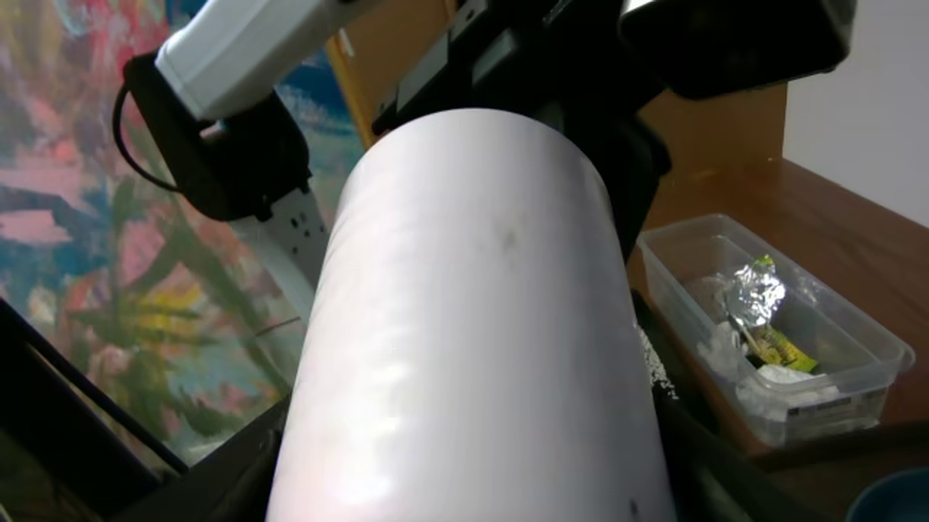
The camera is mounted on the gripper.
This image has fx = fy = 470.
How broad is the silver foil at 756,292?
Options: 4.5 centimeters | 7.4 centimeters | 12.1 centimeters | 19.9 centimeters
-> 7.4 centimeters
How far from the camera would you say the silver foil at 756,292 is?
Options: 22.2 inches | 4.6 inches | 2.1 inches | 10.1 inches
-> 22.2 inches
